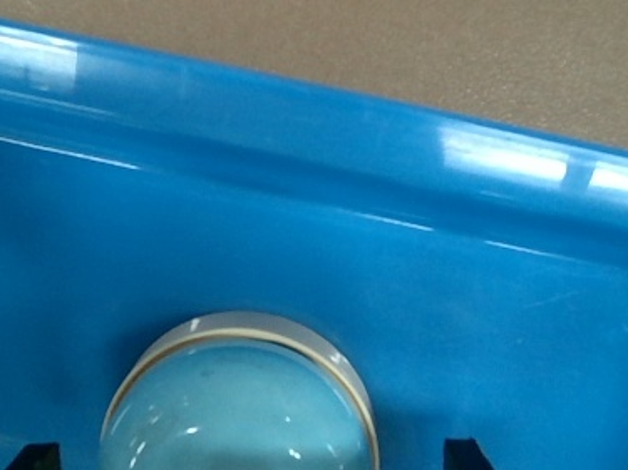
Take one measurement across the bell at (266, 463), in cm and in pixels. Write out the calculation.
Real span ≈ 5.9 cm
Opposite edges: (99, 463), (379, 463)
Span in pixels = 379 - 99 = 280 px
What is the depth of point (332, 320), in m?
0.154
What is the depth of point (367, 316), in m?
0.154
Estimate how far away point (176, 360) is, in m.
0.136
